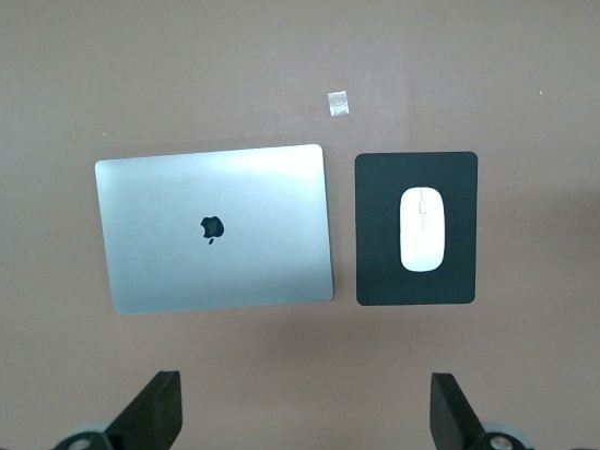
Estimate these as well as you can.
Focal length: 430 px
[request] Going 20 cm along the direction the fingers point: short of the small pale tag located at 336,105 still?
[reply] yes
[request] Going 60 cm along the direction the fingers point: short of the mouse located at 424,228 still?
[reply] no
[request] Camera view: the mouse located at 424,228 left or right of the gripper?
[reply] right
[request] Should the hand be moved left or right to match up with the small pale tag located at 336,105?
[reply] right
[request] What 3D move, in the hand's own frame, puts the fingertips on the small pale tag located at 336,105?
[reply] 1.3 cm right, 18.1 cm up and 40.7 cm forward
